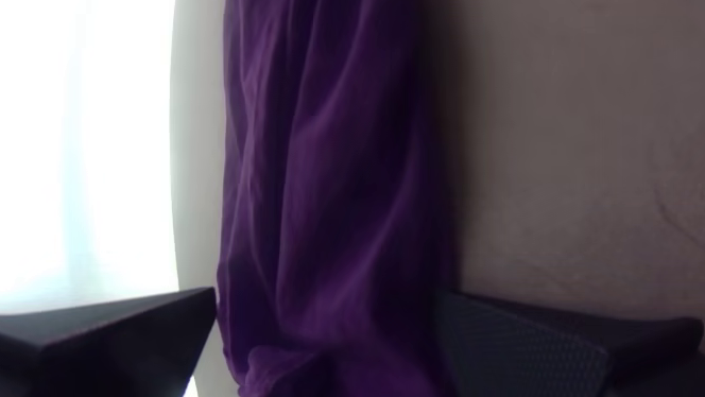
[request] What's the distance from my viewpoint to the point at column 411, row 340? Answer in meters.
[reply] 0.113
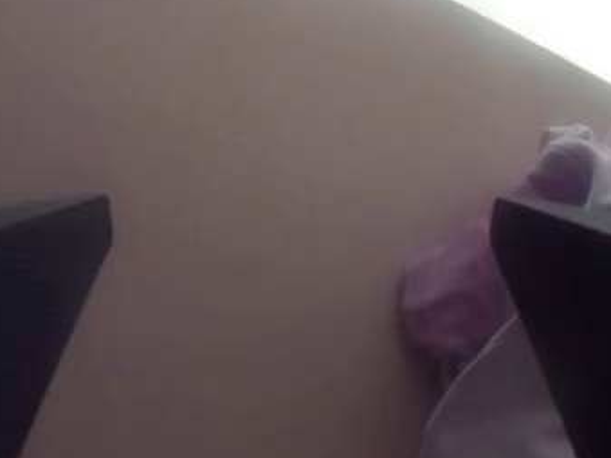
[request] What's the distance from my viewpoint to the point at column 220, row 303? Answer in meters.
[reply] 0.394
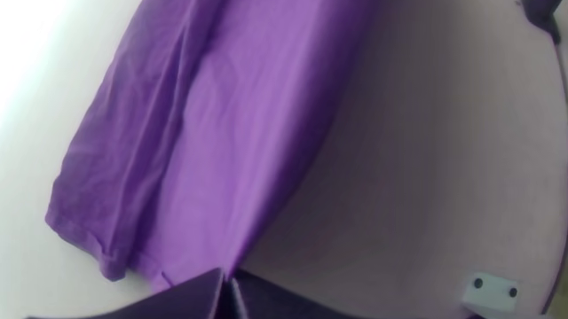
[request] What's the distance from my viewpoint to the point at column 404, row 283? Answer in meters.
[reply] 0.200
